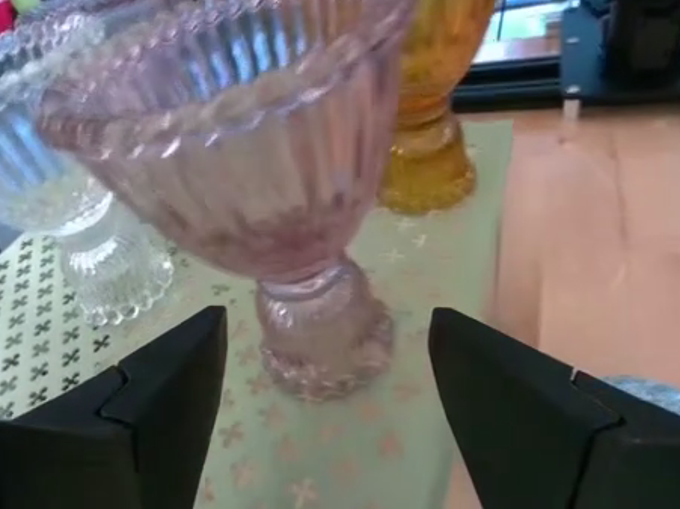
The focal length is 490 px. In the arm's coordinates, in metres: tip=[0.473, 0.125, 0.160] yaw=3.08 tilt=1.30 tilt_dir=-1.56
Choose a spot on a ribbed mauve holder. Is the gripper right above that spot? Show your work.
Ribbed mauve holder: at (222, 112)
Going straight down, the gripper lands at: (327, 327)
Error right in the picture ≈ -0.004 m
Error up in the picture ≈ -0.009 m, after correcting for the viewing angle (in raw pixels, the point is above the landing spot)
Picture right, in the arm's axes = (cos(yaw), sin(yaw)) = (cos(3.08), sin(3.08)) = (-0.998, 0.062)
Picture up, in the arm's axes = (-sin(yaw), cos(yaw)) = (-0.062, -0.998)
Move = error right * picture right + error up * picture up = -0.004 * (-0.998, 0.062) + (-0.009) * (-0.062, -0.998) = (0.005, 0.009) m
Goal = tip + move = (0.473, 0.125) + (0.005, 0.009) = (0.478, 0.134) m
Distance to move = sqrt(0.005^2 + 0.009^2) = 0.010 m
Lined up (within 0.02 m)? 0.010 < 0.02, so yes
